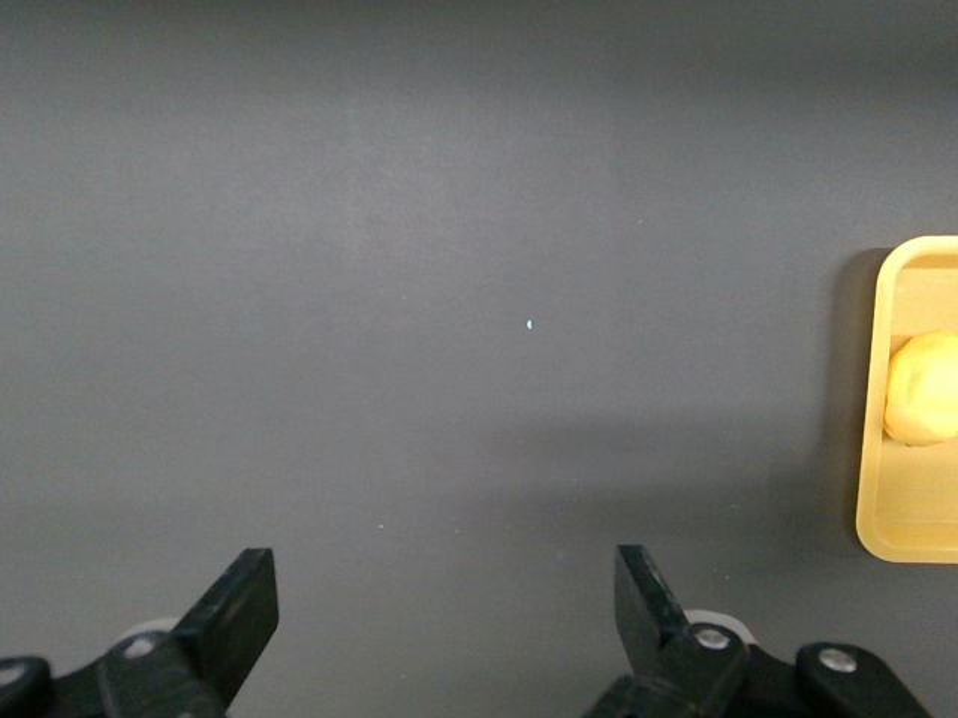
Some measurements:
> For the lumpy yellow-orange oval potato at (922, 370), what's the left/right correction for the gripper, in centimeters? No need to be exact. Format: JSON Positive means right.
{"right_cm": 34}
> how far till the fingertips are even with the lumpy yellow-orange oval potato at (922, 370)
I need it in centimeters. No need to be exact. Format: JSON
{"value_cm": 28}
